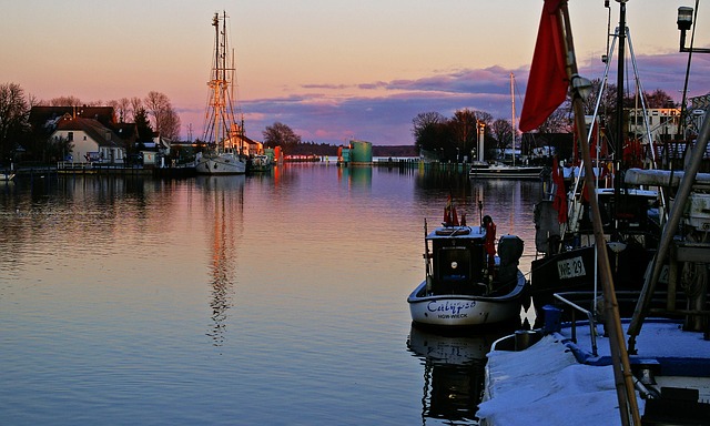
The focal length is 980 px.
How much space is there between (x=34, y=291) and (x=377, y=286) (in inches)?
443

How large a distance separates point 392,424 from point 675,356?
20.3 feet

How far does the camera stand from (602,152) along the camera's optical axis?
45.6 meters

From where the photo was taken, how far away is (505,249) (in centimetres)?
2831

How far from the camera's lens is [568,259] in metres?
24.5

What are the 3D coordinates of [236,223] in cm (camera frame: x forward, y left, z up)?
(5853, 705, -63)

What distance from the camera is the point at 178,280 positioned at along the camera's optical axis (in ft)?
115

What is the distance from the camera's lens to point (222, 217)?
6244 centimetres

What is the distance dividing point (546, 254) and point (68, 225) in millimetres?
33400

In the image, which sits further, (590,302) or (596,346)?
(590,302)

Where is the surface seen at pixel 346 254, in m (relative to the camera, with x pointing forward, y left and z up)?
(42.44, 0.36, -1.80)

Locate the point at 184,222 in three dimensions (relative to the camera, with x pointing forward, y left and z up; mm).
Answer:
(59375, 10314, -571)

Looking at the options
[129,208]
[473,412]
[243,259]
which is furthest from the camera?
[129,208]

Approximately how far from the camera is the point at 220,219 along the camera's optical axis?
61.5m

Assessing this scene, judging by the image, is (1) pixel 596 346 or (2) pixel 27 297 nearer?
(1) pixel 596 346

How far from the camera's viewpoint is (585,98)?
9234mm

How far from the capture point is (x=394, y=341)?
2480 cm

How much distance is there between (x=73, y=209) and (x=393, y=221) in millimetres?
23311

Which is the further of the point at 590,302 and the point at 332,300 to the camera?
the point at 332,300

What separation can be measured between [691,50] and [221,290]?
875 inches

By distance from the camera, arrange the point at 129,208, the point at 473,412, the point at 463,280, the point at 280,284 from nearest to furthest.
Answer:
1. the point at 473,412
2. the point at 463,280
3. the point at 280,284
4. the point at 129,208

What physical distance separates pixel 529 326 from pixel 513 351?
801 cm

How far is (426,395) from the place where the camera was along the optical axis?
789 inches
